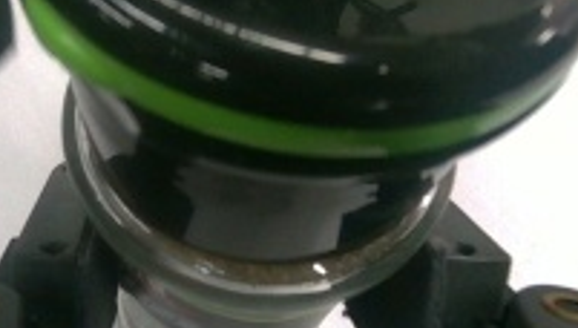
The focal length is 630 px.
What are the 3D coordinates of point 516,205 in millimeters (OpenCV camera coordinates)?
(52, 10, 160)

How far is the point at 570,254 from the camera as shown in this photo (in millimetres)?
156

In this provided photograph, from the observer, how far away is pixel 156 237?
0.051m

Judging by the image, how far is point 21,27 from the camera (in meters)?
0.161

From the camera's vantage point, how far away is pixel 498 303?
0.076 m

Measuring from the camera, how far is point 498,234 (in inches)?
6.11

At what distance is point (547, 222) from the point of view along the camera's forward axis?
0.159 metres

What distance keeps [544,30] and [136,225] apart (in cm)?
3.3

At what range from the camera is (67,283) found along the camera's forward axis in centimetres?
6.1

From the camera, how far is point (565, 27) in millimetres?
34

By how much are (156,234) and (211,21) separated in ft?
0.083

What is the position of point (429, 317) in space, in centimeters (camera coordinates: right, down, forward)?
(1.5, 1.7, 7.4)

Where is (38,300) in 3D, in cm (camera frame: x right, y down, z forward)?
(-2.6, 1.4, 6.1)

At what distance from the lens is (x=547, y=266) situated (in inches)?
6.04
